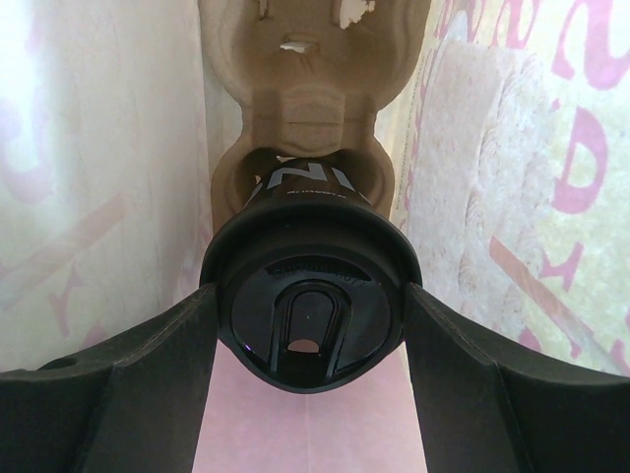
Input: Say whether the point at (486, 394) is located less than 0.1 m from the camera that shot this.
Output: Yes
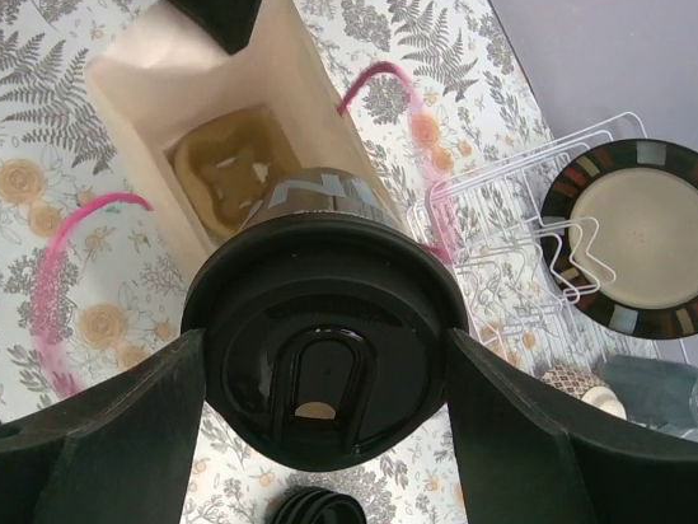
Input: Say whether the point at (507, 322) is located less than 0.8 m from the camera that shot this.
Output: Yes
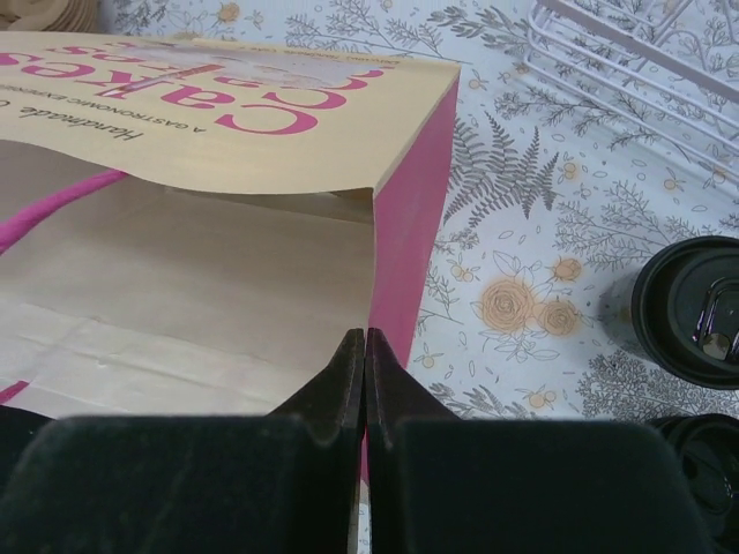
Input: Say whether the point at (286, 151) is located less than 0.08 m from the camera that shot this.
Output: No
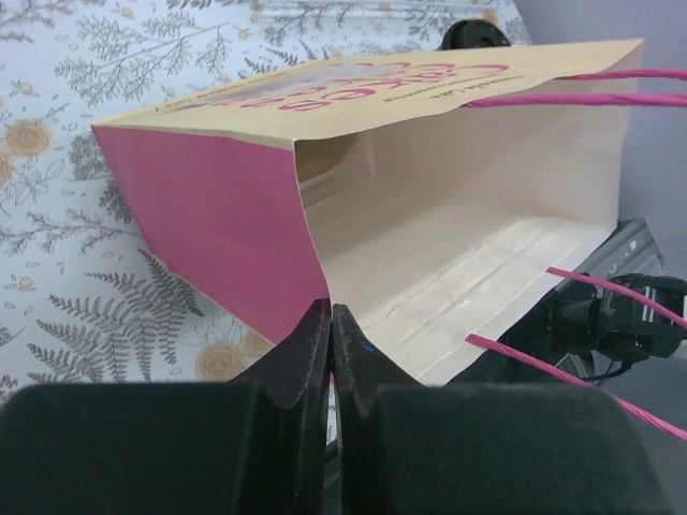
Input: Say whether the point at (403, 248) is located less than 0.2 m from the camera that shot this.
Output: No
